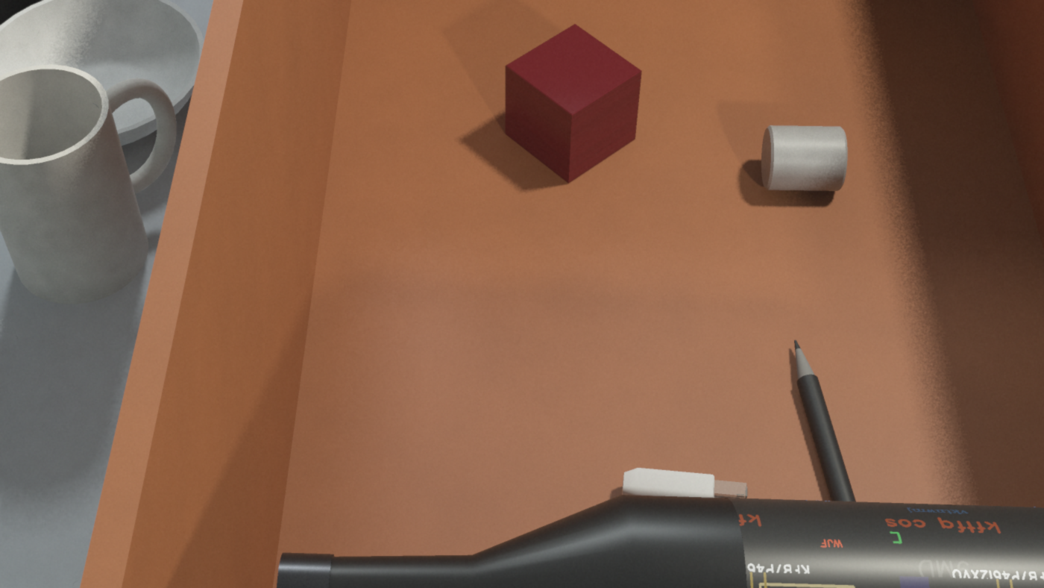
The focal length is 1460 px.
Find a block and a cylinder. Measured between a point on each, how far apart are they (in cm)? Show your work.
Block: at (572, 102), depth ≈ 75.5 cm
Cylinder: at (804, 158), depth ≈ 76.2 cm
Gap across the image ≈ 12.4 cm
Depth gap = 76.2 - 75.5 = 0.7 cm
Straight-line distance = √(gap across the image² + depth gap²) = √(12.4² + 0.7²) = 12.4 cm
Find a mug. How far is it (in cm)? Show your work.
Pixel: (77, 189)
Edges: (88, 74), (88, 301)
Apparent size = 301 - 74 = 227 px
Real size ≈ 11.5 cm
Distance = focal length · real size / apparent size = 1460 · 11.5 / 227 = 74.0 cm
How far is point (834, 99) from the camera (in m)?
0.833
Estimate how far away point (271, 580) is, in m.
0.628
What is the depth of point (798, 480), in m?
0.670
